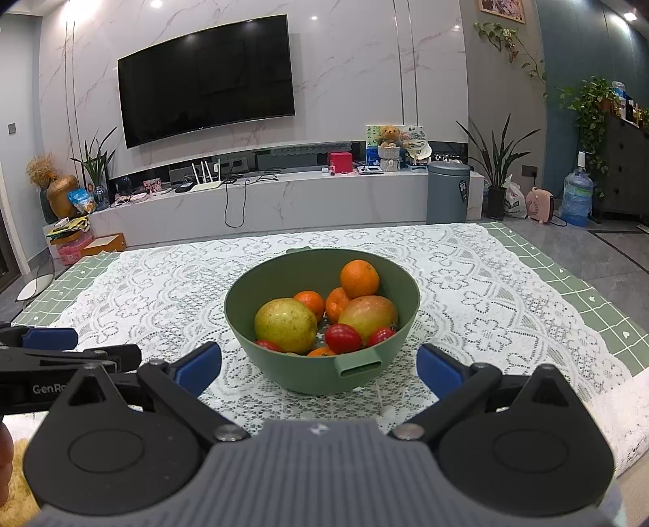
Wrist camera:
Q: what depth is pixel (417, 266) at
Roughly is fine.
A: around 0.51 metres
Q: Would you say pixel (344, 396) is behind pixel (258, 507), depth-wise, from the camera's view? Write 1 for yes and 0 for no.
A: 1
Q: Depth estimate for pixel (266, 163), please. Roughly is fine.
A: around 1.98 metres
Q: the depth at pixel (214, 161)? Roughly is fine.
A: around 1.90 metres
